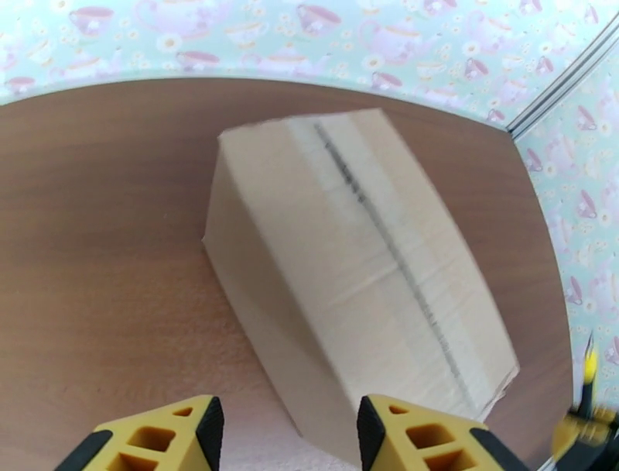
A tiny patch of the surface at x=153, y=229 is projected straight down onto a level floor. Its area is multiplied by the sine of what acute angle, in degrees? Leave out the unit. 90
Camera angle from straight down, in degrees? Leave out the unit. 28
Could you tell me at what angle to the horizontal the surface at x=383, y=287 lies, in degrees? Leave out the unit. 1
